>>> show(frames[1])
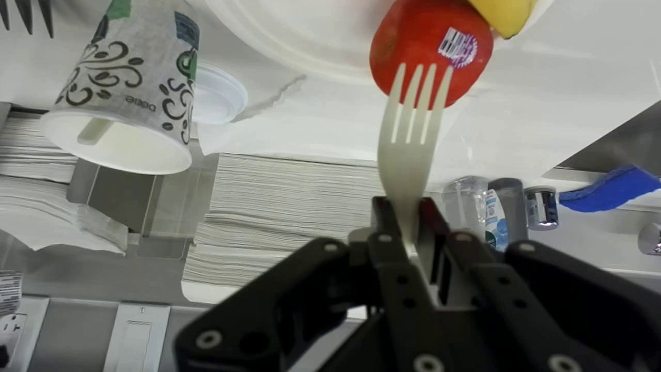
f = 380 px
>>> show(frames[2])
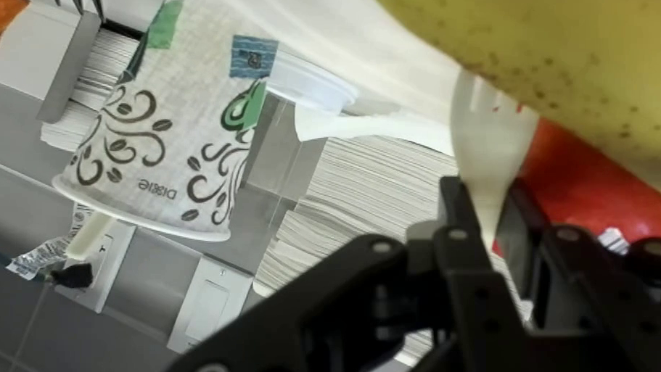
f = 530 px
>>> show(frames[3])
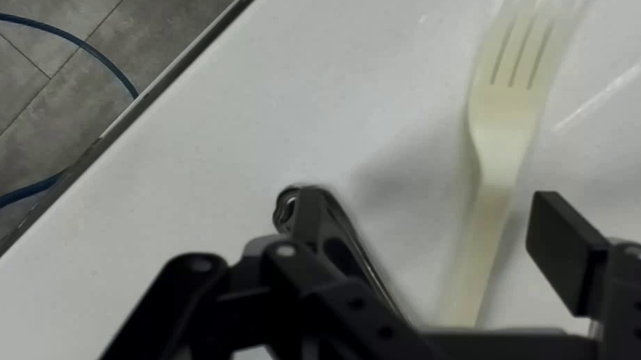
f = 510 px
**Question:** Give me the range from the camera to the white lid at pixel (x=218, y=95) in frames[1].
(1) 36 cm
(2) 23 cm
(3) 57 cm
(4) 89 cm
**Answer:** (1) 36 cm

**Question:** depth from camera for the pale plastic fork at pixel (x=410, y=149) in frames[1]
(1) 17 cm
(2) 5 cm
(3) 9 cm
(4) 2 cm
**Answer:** (1) 17 cm

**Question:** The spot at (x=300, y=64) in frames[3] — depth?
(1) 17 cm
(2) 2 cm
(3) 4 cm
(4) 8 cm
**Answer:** (1) 17 cm

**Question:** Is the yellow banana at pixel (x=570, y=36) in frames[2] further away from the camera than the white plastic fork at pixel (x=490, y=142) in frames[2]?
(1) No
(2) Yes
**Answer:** (1) No

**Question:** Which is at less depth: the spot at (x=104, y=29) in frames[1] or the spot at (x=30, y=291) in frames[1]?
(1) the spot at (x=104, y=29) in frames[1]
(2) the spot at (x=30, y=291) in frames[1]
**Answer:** (1) the spot at (x=104, y=29) in frames[1]

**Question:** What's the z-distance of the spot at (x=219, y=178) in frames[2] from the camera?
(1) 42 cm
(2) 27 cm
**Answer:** (2) 27 cm

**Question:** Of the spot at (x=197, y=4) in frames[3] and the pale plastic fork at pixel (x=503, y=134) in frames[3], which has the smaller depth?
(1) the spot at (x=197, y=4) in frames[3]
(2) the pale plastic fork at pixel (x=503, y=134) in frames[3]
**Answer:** (2) the pale plastic fork at pixel (x=503, y=134) in frames[3]

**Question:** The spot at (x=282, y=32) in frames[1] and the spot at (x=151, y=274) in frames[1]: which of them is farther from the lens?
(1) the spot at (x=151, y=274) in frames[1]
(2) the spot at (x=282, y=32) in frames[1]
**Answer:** (1) the spot at (x=151, y=274) in frames[1]

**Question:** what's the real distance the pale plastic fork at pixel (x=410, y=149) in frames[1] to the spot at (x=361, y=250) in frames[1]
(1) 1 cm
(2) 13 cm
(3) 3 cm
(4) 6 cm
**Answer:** (4) 6 cm

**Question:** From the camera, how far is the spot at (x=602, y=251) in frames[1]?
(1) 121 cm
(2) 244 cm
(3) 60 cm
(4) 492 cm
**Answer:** (3) 60 cm

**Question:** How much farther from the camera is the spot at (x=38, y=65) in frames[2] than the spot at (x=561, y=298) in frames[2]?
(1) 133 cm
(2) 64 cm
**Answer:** (2) 64 cm

